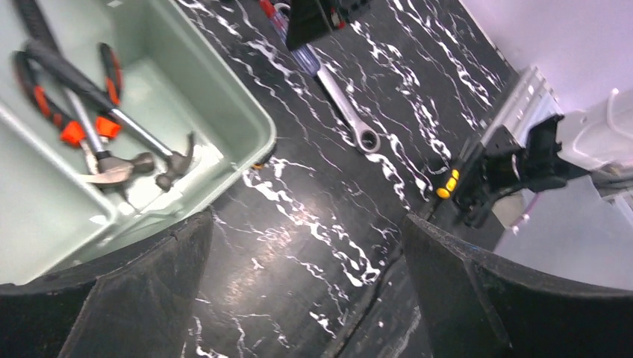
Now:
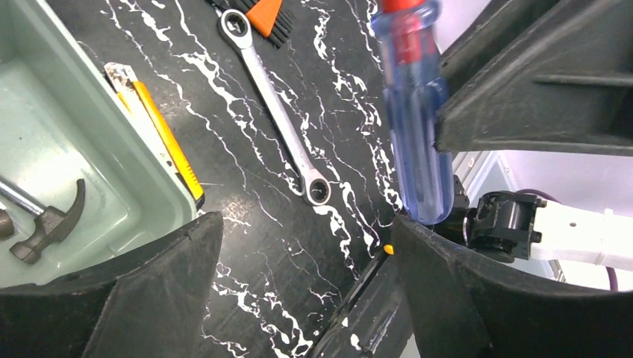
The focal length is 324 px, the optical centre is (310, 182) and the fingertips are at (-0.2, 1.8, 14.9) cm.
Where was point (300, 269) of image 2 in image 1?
[361, 207]
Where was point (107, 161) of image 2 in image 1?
[207, 120]
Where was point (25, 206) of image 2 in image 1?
[161, 150]
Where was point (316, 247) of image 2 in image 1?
[372, 190]
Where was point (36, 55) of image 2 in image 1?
[161, 48]
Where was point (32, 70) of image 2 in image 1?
[156, 62]
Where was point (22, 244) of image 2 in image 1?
[162, 175]
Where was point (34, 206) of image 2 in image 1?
[166, 150]
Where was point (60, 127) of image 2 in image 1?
[176, 99]
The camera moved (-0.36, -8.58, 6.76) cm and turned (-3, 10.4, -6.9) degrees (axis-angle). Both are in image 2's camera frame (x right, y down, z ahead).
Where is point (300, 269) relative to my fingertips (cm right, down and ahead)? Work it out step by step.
Same point in image 1: (361, 207)
Lens distortion: small
Corrected for the turn = (361, 207) rotated by (3, -10.4, 6.9) degrees = (300, 192)
Parallax in y = 192 - 269 = -77 px
Pixels from centre = 192 - 182 = 10 px
Depth = (focal length × move down - pixels from centre × move ahead) / parallax = (324 × (-8.58) - 10 × 6.76) / (-77) = (-2779.92 - 67.6) / (-77) = -2847.52 / (-77) = 37.0 cm
Right of the camera = (x - centre x) × depth / focal length = (300 - 310) × 37.0 / 324 = -1.1 cm
Down from the camera = (y - centre y) × depth / focal length = (269 - 182) × 37.0 / 324 = 9.9 cm
From the fingertips = (right, down, depth) - fingertips = (-1.1, 9.9, 37.0) - (-0.2, 1.8, 14.9) = (-0.9, 8.1, 22.1) cm
Would the fingertips close on that exact spot? no
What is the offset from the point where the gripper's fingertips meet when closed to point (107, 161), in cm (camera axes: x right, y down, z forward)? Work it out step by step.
Same point in image 1: (207, 120)
Lens distortion: small
Corrected for the turn = (207, 120) rotated by (3, -10.4, 6.9) degrees = (146, 80)
Parallax in y = 80 - 161 = -81 px
Pixels from centre = 80 - 182 = -102 px
Depth = (focal length × move down - pixels from centre × move ahead) / parallax = (324 × (-8.58) - (-102) × 6.76) / (-81) = (-2779.92 - (-689.52)) / (-81) = -2090.4 / (-81) = 25.8 cm
Right of the camera ≈ -16.4 cm
Down from the camera ≈ -1.7 cm
From the fingertips = (right, down, depth) - fingertips = (-16.4, -1.7, 25.8) - (-0.2, 1.8, 14.9) = (-16.2, -3.5, 10.9) cm
Would the fingertips close on that exact spot? no
